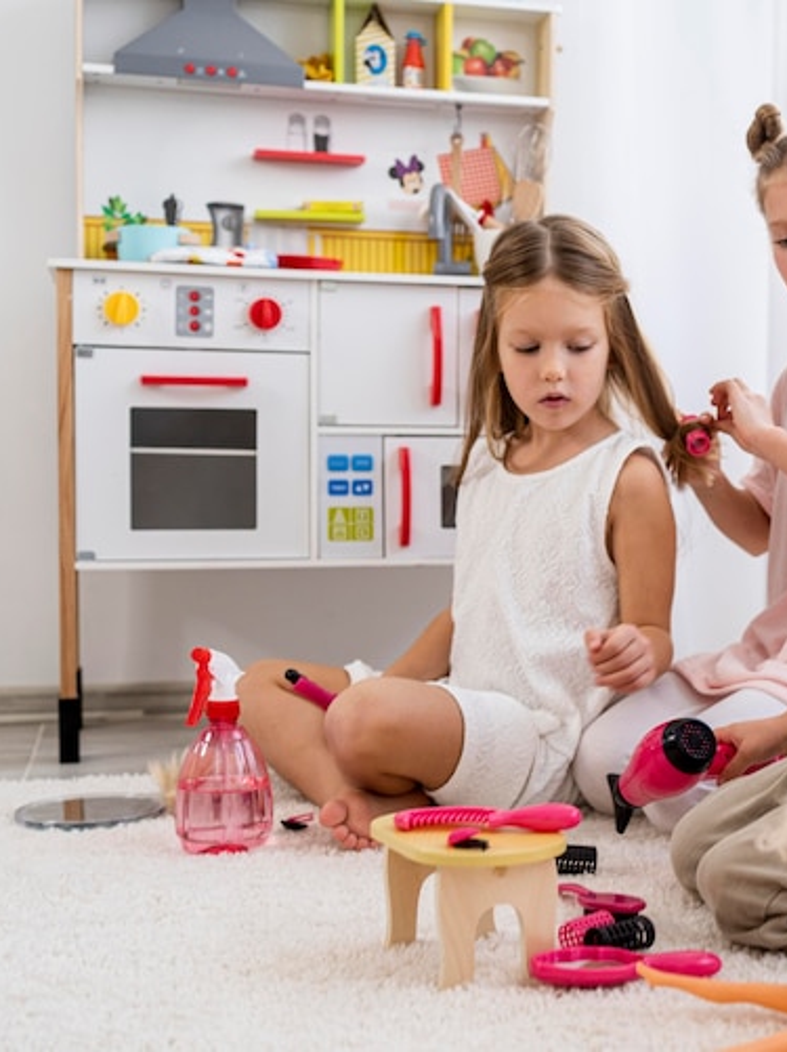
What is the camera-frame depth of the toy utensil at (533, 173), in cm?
271.1
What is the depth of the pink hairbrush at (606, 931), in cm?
120.7
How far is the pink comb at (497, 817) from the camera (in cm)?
114.9
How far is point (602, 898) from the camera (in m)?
1.298
